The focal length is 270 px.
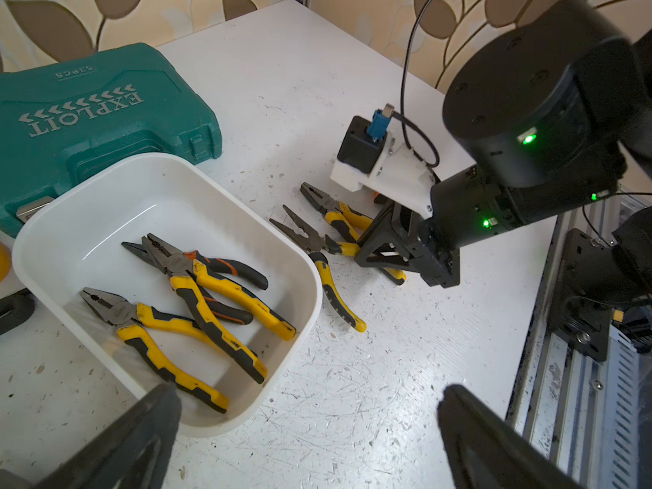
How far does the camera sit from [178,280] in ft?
0.83

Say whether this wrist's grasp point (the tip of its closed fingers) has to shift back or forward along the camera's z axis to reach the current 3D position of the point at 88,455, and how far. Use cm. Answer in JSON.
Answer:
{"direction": "back", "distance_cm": 3.5}

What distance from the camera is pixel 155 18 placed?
1.494ft

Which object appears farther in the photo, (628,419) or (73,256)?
(628,419)

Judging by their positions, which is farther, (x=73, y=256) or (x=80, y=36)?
(x=80, y=36)

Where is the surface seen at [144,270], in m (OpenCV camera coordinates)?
(-0.195, 0.026, 0.281)

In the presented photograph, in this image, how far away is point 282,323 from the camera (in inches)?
10.59

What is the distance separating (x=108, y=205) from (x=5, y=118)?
138 mm

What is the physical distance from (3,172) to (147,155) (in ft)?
0.41

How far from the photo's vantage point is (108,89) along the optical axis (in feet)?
1.03

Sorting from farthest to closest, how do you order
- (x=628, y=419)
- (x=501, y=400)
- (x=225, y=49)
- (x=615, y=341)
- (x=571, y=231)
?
(x=225, y=49) → (x=571, y=231) → (x=615, y=341) → (x=628, y=419) → (x=501, y=400)

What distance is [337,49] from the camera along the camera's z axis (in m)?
0.58

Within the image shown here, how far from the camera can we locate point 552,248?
45.2cm

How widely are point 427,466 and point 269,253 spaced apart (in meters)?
0.25

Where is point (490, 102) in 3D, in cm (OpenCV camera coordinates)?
(8.1, -6.5, 13.8)

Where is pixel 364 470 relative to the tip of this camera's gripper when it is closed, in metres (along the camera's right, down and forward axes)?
(0.040, 0.142, 0.155)

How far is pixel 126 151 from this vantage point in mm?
305

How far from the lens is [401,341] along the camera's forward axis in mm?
314

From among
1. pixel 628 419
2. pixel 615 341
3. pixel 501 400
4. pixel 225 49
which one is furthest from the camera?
pixel 225 49

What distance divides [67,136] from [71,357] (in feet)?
0.70

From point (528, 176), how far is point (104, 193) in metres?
0.35

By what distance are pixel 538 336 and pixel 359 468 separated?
27.3cm

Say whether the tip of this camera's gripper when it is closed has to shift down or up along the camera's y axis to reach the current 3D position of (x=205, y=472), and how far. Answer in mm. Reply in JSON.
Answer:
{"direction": "down", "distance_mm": 127}

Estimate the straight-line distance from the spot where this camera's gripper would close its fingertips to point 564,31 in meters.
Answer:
0.18

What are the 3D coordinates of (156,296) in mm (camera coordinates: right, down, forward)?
(-175, 50, 273)

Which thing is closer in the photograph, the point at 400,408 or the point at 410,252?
the point at 410,252

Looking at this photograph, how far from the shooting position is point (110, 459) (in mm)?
61
